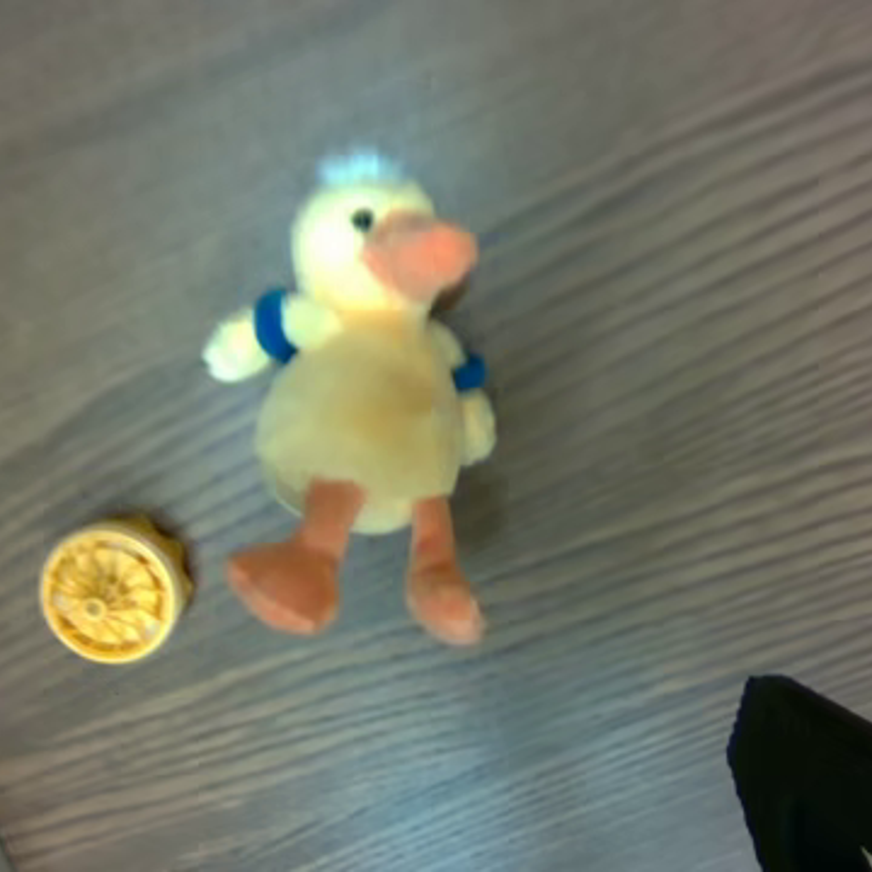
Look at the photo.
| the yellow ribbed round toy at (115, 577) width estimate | 5.4 centimetres |
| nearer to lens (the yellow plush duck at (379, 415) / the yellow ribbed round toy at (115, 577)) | The yellow plush duck |
